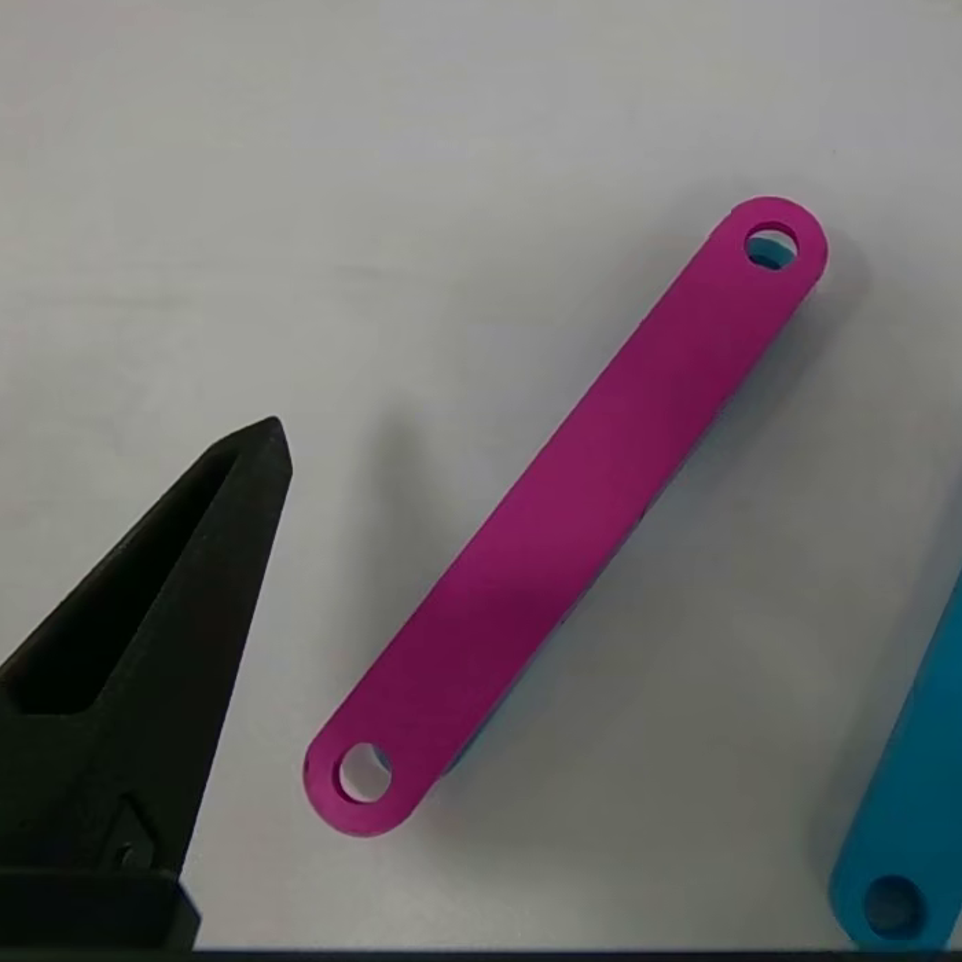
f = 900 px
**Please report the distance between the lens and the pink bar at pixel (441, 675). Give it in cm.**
About 14.6cm.

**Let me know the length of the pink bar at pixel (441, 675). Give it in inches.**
About 5.2in.

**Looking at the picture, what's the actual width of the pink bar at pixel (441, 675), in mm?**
About 20mm.

